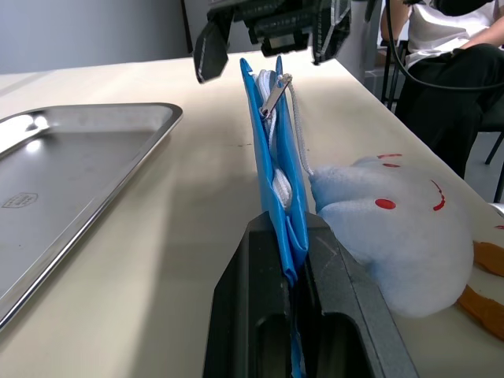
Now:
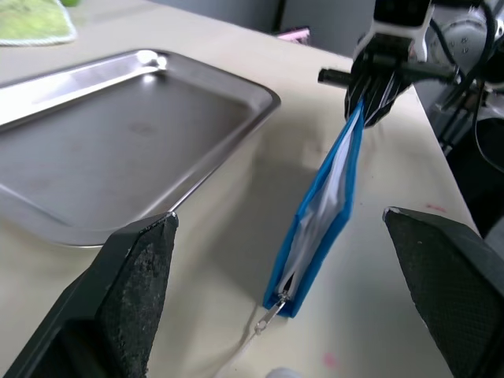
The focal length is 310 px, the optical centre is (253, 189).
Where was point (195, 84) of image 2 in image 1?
[89, 130]
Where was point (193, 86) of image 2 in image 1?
[87, 133]
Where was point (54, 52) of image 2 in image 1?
out of view
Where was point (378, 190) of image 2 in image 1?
[321, 162]
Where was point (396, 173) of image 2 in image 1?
[336, 136]
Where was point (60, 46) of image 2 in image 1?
out of view
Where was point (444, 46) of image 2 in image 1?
out of view
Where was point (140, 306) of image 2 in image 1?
on the gripper
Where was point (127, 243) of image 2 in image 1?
on the gripper
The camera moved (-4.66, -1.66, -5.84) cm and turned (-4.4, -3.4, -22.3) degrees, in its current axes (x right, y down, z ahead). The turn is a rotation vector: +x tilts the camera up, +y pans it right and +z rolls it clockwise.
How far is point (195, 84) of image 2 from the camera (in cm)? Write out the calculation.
Match in image 1: (89, 130)
Lens distortion: small
With the camera's turn undone = (89, 130) rotated by (4.4, 3.4, 22.3) degrees = (146, 53)
Shift in x = 146 - 195 = -49 px
Pixels from centre = 146 - 253 = -107 px
Depth = (focal length * move right - pixels from centre * move ahead) / shift = (310 * (-4.66) - (-107) * (-5.84)) / (-49) = (-1444.6 - 624.88) / (-49) = -2069.48 / (-49) = 42.2 cm
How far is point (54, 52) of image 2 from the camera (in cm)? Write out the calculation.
Match in image 1: out of view, so can't triangulate
Depth ≈ 43.7 cm
